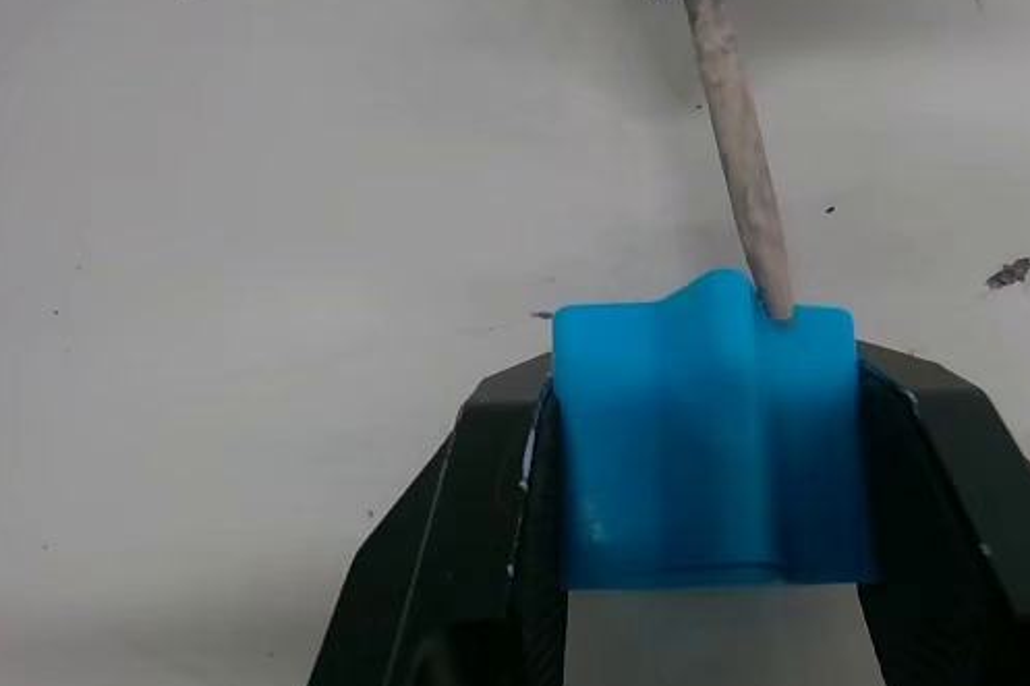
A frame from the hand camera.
how wide would u say the blue block is
A) 2.9 cm B) 1.6 cm
A
What's the camera depth reading for the blue block?
A) 16.3 cm B) 75.3 cm C) 35.1 cm D) 7.6 cm
D
